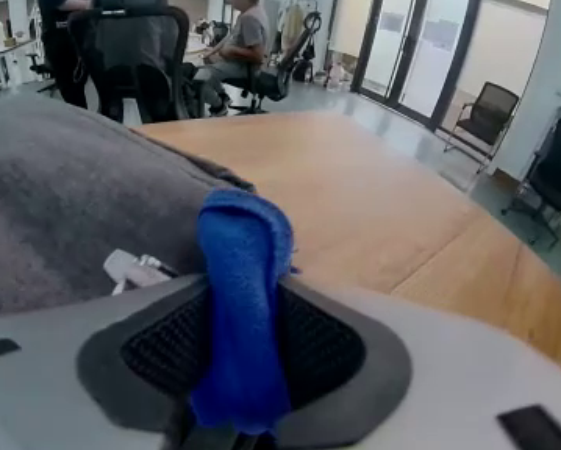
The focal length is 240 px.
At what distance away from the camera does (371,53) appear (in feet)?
10.646

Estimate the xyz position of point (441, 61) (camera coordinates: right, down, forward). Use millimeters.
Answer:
(2336, -2047, 2475)

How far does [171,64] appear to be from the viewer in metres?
0.712

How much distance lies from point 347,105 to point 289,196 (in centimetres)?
343.9

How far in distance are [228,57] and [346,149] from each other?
1655 millimetres

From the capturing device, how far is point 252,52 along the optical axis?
1.448 m

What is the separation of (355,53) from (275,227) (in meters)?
4.692

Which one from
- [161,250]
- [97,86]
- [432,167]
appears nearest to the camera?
[161,250]

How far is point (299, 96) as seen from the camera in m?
3.098

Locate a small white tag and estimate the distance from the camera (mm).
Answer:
(138, 271), 130 mm

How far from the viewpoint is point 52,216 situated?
0.104 m

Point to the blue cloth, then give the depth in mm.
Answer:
(242, 297), 96 mm

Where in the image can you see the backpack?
(5, 186)

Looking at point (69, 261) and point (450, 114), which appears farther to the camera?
point (450, 114)

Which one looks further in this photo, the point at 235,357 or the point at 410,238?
the point at 410,238

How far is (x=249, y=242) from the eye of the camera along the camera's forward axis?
0.100m

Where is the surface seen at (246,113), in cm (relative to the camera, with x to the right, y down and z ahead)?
(-31.1, -105.0, 203.7)

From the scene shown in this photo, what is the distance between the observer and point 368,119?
2.895 meters

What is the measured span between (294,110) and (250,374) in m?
2.947

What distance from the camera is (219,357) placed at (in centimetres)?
10.4
